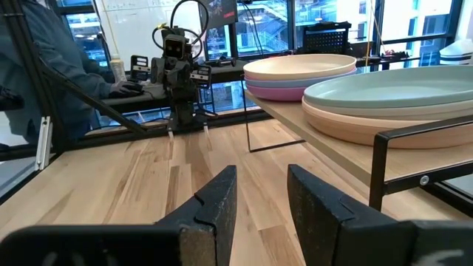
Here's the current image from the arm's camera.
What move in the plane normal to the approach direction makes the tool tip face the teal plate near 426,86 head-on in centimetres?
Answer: 22.2 to the right, 0.7 up
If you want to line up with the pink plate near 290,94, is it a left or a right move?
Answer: right
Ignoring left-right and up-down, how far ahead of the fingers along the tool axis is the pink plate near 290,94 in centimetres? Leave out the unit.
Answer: 27.3
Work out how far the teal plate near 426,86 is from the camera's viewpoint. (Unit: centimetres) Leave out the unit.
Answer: 30.0
